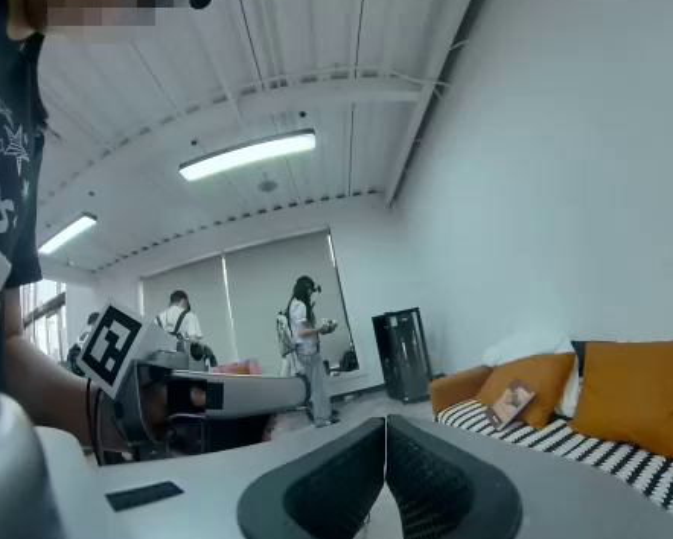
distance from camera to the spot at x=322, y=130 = 2.23 meters
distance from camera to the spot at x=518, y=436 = 0.59 meters
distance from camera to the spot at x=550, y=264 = 0.90 meters
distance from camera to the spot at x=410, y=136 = 2.16 meters
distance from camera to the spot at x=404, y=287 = 3.15 meters
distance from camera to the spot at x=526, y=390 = 0.69 meters
